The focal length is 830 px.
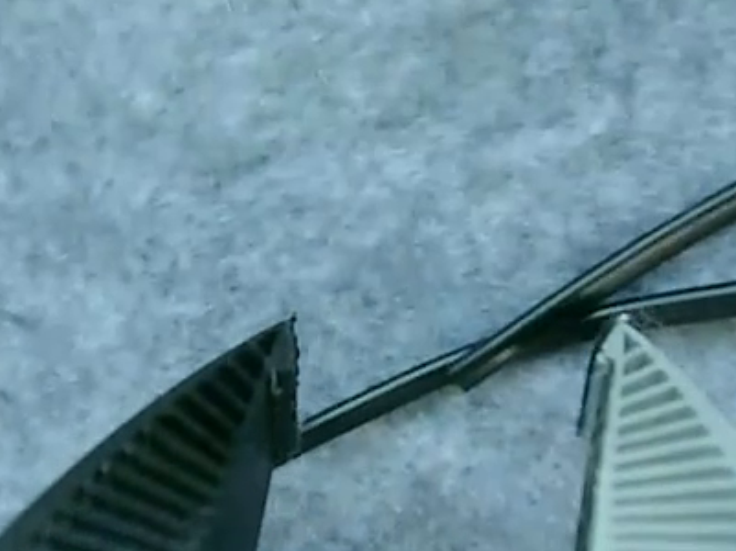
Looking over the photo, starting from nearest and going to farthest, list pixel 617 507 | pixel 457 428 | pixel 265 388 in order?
pixel 617 507, pixel 265 388, pixel 457 428

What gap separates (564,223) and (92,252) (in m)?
0.09

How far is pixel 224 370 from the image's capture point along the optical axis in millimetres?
116

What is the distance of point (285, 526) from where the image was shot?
6.34 inches

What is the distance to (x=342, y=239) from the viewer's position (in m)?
0.15

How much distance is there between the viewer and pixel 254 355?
0.395 feet

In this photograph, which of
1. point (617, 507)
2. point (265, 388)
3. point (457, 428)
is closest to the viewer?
point (617, 507)

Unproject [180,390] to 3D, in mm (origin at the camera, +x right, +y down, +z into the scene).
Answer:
(-25, 15, 109)

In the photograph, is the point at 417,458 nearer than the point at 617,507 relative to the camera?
No

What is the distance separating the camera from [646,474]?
0.09m

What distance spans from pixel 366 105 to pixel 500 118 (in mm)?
23

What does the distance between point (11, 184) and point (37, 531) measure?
3.46 inches

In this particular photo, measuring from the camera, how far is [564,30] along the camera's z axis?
0.13 meters

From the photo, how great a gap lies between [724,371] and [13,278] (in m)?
0.13

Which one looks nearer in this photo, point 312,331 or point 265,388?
point 265,388

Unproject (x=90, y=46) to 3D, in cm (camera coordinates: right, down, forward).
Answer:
(-5.0, -4.1, 14.7)

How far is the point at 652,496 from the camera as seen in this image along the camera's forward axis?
86 millimetres

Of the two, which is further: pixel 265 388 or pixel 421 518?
pixel 421 518

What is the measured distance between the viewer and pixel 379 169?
145 mm

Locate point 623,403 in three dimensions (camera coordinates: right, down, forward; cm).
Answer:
(3.1, 1.5, 10.2)

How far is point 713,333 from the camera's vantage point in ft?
0.45
